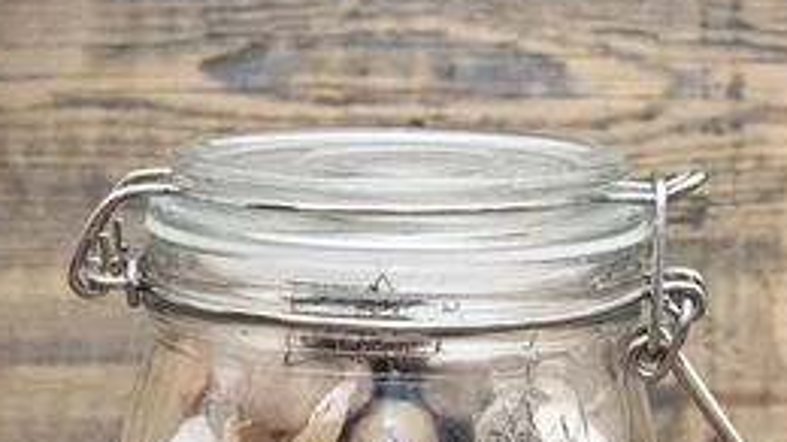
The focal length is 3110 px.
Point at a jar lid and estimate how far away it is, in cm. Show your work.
Pixel: (395, 231)
Endpoints: (152, 225), (649, 231)
Apparent size = √((649 − 152)² + (231 − 225)²) = 497 px
True size ≈ 9.1 cm
Distance from the camera = focal length × true size ÷ apparent size = 3110 × 9.1 ÷ 497 = 56.9 cm
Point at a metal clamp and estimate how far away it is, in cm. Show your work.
Pixel: (649, 337)
Endpoints: (80, 234), (691, 325)
Apparent size = √((691 − 80)² + (325 − 234)²) = 618 px
True size ≈ 12.0 cm
Distance from the camera = focal length × true size ÷ apparent size = 3110 × 12.0 ÷ 618 = 60.4 cm
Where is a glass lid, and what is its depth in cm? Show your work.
Pixel: (398, 171)
Endpoints: (174, 171), (628, 171)
Apparent size = 628 − 174 = 454 px
True size ≈ 8.5 cm
Distance from the camera = focal length × true size ÷ apparent size = 3110 × 8.5 ÷ 454 = 58.2 cm
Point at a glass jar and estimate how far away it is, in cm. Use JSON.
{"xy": [391, 410], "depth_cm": 56.7}
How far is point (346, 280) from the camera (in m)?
0.566
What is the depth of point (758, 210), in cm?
74.3
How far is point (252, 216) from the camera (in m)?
0.572
